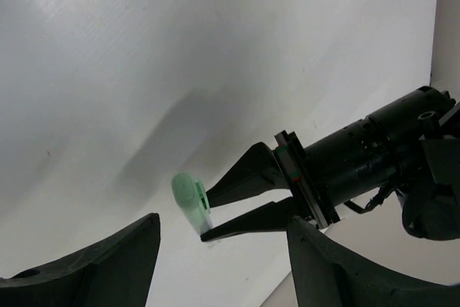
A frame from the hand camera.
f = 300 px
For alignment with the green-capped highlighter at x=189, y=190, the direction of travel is left.
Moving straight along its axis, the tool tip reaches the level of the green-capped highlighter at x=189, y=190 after 3 centimeters.
